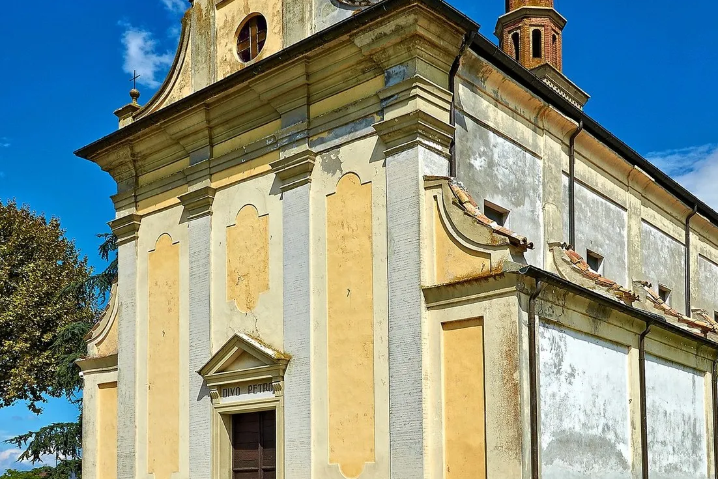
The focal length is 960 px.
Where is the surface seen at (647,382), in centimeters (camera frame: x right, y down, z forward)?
(563, 279, 1840)

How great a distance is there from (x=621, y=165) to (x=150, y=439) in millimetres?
12785

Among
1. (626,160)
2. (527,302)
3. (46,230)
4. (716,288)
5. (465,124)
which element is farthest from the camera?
(46,230)

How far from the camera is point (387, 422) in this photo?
610 inches

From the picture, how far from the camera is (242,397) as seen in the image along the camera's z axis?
727 inches

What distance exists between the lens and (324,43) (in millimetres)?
17112

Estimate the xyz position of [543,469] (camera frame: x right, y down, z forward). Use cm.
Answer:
(279, 348, 1442)

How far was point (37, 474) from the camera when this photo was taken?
258 feet

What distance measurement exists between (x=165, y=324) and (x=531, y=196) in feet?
27.3

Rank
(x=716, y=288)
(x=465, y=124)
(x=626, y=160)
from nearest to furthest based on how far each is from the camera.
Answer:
(x=465, y=124) → (x=626, y=160) → (x=716, y=288)

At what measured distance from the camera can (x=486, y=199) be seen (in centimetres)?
1757

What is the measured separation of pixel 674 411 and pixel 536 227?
4.87m

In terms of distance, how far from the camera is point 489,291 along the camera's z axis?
47.8ft

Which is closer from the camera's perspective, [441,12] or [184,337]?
[441,12]

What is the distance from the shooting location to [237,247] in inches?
757

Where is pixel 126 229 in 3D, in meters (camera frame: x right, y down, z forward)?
(-5.31, -0.24, 22.53)

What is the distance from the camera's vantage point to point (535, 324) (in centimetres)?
1454

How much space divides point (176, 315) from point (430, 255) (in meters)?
7.37

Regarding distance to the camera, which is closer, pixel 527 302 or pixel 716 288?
pixel 527 302

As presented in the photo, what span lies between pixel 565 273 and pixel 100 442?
1174 cm

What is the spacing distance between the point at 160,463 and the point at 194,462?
58.5 inches

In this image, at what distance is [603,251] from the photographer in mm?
22302

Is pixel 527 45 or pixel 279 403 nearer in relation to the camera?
pixel 279 403
